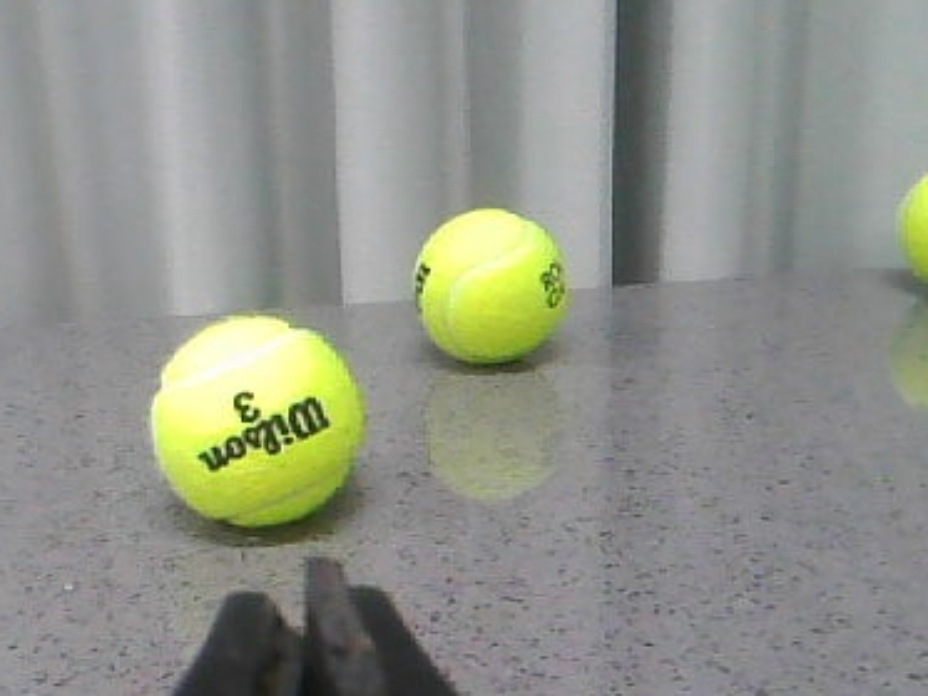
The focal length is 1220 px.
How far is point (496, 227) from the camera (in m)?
0.53
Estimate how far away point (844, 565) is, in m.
0.34
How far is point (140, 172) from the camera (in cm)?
65.2
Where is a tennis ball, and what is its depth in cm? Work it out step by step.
Position in the image: (259, 421)
Endpoints: (153, 421), (364, 421)
Span in pixels = 364 - 153 = 211 px
Actual span ~ 6.7 cm
Distance from the camera = focal length * actual span / span in pixels = 1220 * 6.7 / 211 = 38.7 cm
